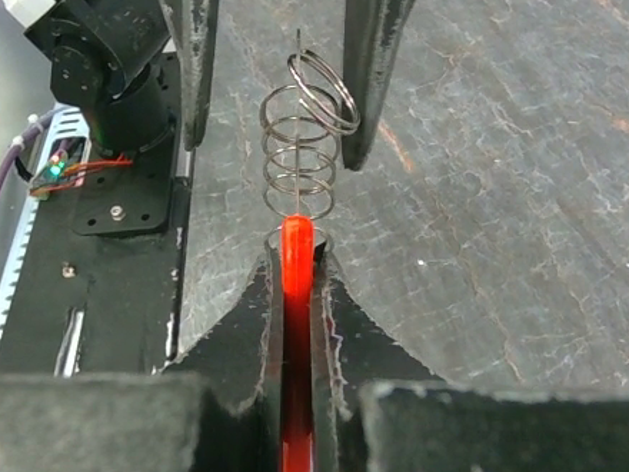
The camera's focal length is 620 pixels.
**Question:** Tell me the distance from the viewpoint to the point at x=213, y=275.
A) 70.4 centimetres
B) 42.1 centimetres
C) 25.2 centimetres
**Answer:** B)

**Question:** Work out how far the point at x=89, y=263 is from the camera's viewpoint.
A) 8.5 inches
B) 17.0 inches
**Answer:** B)

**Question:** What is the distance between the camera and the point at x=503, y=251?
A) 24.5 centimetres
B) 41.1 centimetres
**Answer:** B)

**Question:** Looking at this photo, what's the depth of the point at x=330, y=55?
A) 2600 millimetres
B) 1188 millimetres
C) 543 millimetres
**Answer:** C)

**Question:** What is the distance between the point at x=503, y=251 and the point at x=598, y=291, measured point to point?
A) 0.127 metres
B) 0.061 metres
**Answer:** B)

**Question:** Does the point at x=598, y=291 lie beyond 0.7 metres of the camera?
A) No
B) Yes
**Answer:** A)

